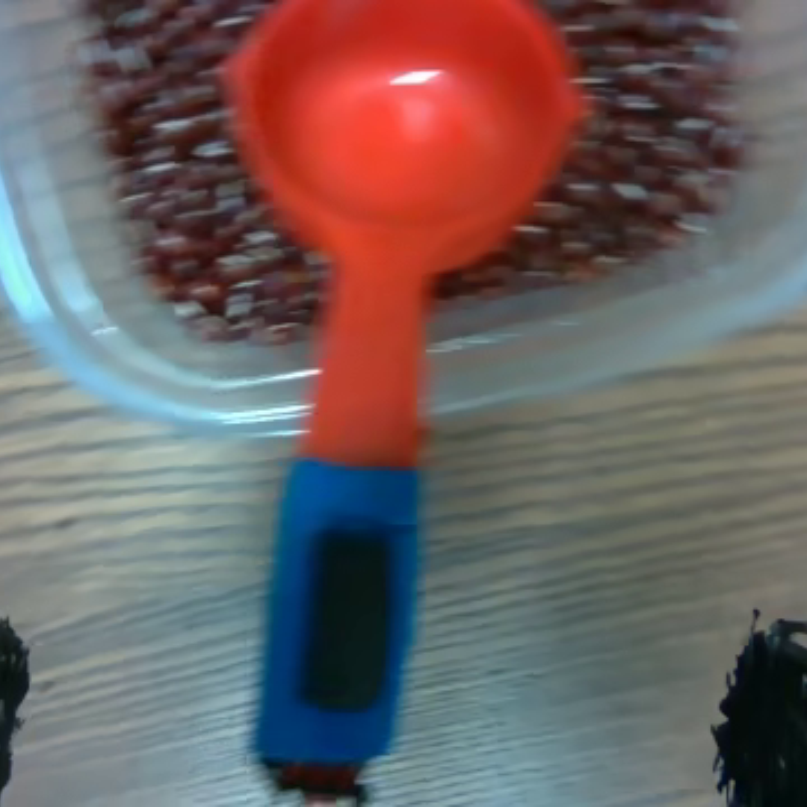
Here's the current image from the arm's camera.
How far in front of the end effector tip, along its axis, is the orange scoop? ~103 mm
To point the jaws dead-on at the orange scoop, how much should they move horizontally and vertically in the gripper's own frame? Right: 4 mm, then up: 64 mm
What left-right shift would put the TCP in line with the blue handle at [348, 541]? Left: 6 mm
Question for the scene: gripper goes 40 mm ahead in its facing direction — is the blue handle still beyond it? No
